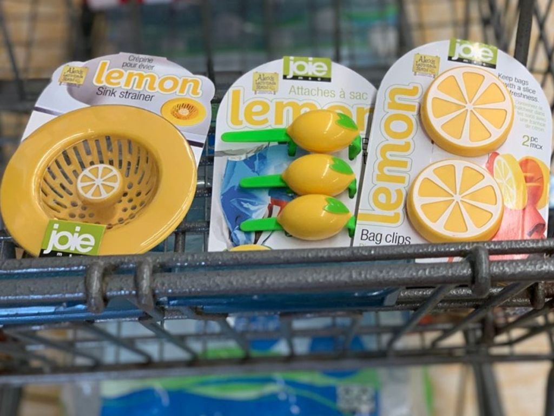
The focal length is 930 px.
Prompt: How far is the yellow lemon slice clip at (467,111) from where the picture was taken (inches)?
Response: Looking through the camera, the yellow lemon slice clip at (467,111) is about 25.0 in away.

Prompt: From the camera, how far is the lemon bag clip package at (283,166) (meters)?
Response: The lemon bag clip package at (283,166) lies at roughly 0.644 m from the camera.

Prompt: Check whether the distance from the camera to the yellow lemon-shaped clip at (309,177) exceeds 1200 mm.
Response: no

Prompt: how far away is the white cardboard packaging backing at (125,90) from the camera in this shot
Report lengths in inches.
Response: From the lens, the white cardboard packaging backing at (125,90) is about 26.1 in away.

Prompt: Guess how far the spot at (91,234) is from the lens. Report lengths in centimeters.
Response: In this image, the depth of the spot at (91,234) is roughly 60.2 cm.

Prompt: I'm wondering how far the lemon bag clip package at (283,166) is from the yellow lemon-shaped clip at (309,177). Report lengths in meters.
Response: The distance from the yellow lemon-shaped clip at (309,177) to the lemon bag clip package at (283,166) is 0.033 m.

